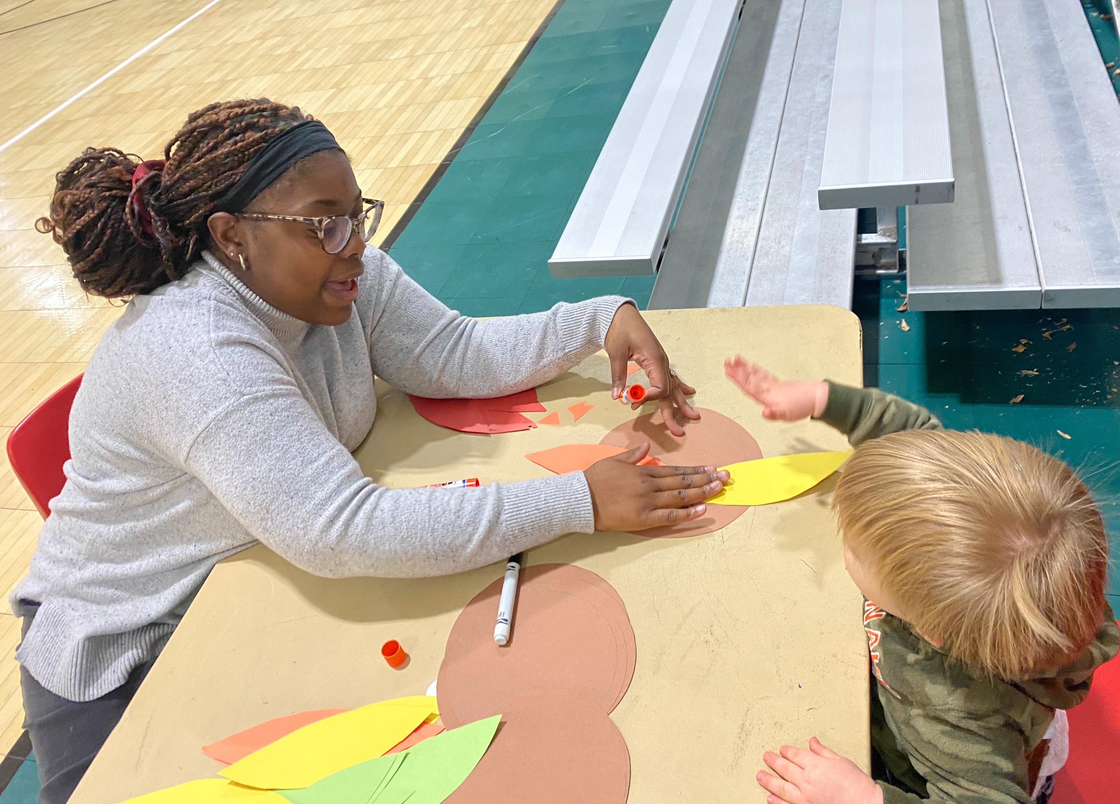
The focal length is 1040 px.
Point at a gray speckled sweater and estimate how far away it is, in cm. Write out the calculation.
Position in the image: (272, 458)
Opposite edges: (12, 597), (622, 301)
Apparent size = √((622 - 12)² + (597 - 301)²) = 678 px
Actual size ≈ 70.9 cm
Depth = focal length × actual size / apparent size = 1040 × 70.9 / 678 = 108.8 cm
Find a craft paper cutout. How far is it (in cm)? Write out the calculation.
Position in the image: (330, 745)
Opposite edges: (227, 778), (434, 704)
Apparent size = √((434 - 227)² + (778 - 704)²) = 220 px
Actual size ≈ 19.5 cm
Depth = focal length × actual size / apparent size = 1040 × 19.5 / 220 = 92.2 cm
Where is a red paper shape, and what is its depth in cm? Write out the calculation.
Position in the image: (263, 733)
Opposite edges: (205, 754), (346, 709)
Apparent size = √((346 - 205)² + (754 - 709)²) = 148 px
Actual size ≈ 13.5 cm
Depth = focal length × actual size / apparent size = 1040 × 13.5 / 148 = 94.9 cm
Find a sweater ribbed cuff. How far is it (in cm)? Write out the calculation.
Position in the image: (546, 509)
Opposite edges: (502, 523), (590, 496)
Apparent size = √((590 - 502)² + (523 - 496)²) = 92 px
Actual size ≈ 9.2 cm
Depth = focal length × actual size / apparent size = 1040 × 9.2 / 92 = 104.0 cm
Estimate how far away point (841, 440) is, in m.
1.098
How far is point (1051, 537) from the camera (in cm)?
79.1
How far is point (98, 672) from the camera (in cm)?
109.5
